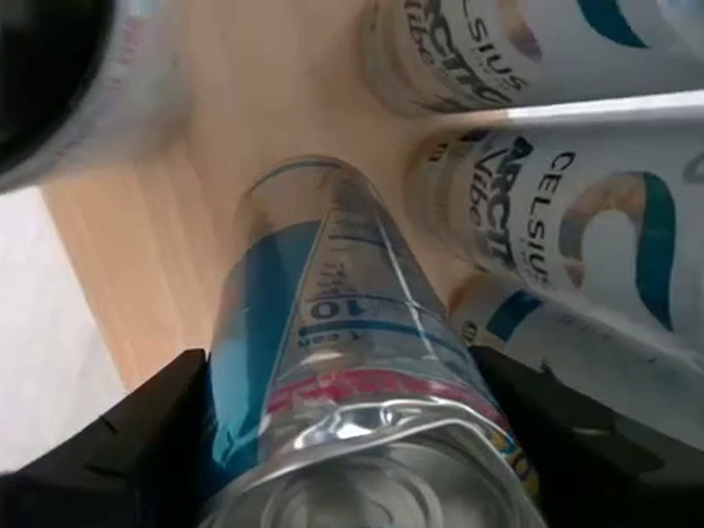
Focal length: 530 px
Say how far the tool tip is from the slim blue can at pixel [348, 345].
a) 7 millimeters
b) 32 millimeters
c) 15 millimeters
b
